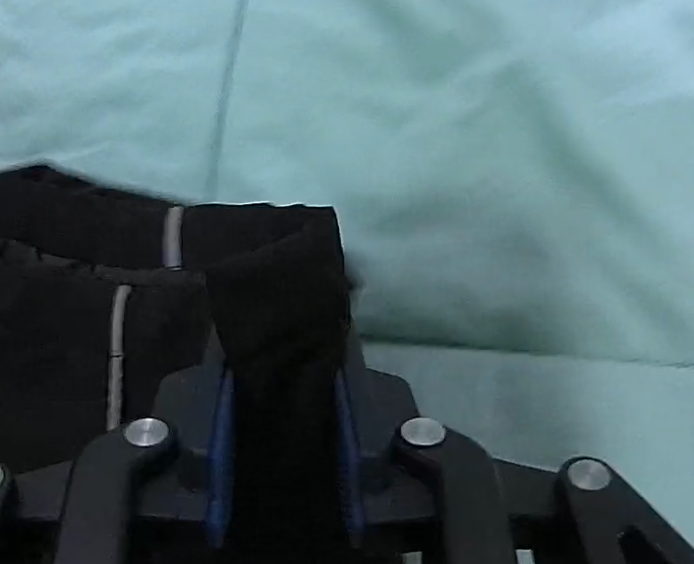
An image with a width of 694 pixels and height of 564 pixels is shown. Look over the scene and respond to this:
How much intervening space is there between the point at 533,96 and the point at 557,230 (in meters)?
0.08

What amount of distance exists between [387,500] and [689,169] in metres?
0.27

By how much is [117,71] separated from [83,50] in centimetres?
3.0

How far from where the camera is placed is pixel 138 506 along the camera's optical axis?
7.6cm

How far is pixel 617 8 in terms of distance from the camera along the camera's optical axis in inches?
11.60

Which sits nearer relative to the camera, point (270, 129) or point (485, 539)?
point (485, 539)

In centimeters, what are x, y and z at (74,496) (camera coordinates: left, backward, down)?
(3.8, -7.0, 3.3)

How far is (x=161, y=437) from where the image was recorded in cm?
8.5

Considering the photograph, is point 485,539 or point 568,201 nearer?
point 485,539

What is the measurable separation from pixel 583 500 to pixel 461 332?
15.5cm

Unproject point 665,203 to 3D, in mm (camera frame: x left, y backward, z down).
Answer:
(-170, -257, -34)

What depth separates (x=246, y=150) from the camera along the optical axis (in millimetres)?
262

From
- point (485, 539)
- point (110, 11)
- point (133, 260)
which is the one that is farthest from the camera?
point (110, 11)

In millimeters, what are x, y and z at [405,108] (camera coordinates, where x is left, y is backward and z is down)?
(-31, -271, -87)

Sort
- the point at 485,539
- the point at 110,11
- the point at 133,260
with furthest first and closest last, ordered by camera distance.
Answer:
the point at 110,11 → the point at 133,260 → the point at 485,539

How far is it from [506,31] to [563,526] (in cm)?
28.3

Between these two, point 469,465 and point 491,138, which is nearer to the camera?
point 469,465

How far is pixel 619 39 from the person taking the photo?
0.29 m

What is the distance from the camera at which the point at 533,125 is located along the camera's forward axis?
0.27 meters

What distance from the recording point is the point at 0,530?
0.06 m

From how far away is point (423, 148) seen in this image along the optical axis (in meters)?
0.26

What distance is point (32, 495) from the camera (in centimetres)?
7.4

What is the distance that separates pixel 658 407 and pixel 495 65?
0.20m
